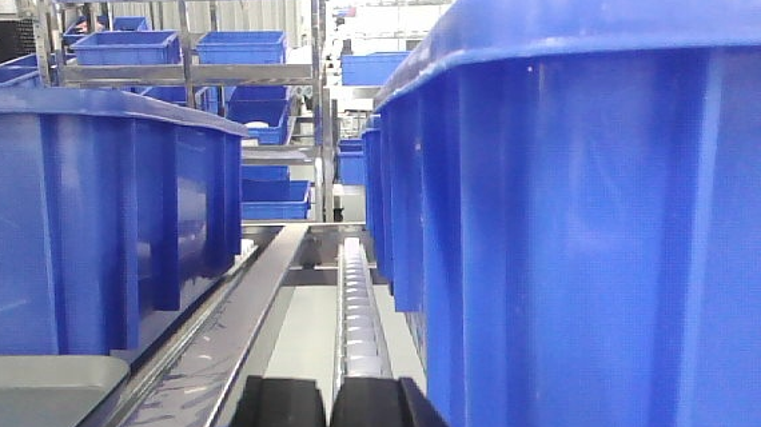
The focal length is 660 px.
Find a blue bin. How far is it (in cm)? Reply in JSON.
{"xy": [54, 248], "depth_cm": 37.0}
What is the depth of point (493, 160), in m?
0.180
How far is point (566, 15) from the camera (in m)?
0.140
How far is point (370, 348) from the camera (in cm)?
44.0
